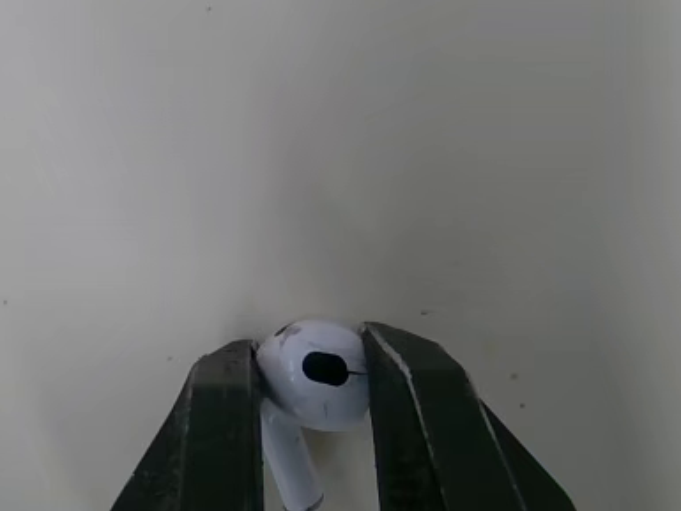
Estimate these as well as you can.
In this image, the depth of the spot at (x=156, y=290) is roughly 10.1 cm.
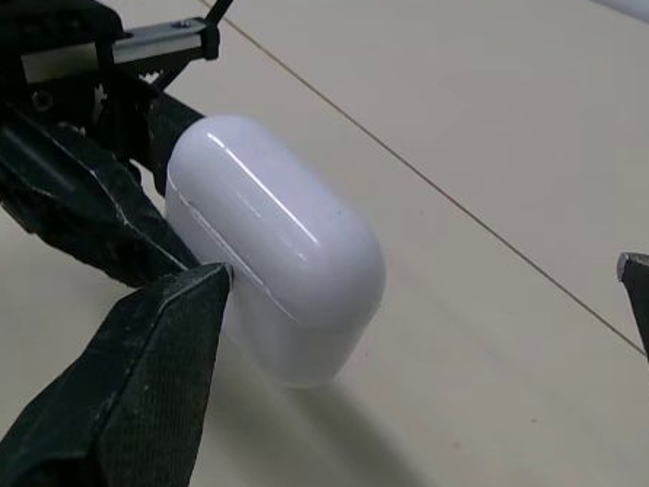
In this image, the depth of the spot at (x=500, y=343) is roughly 25.1 cm.
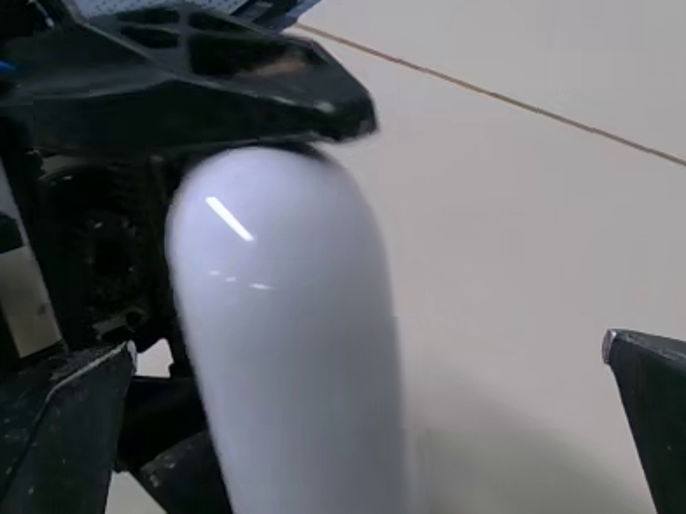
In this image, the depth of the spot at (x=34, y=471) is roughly 6.5 cm.
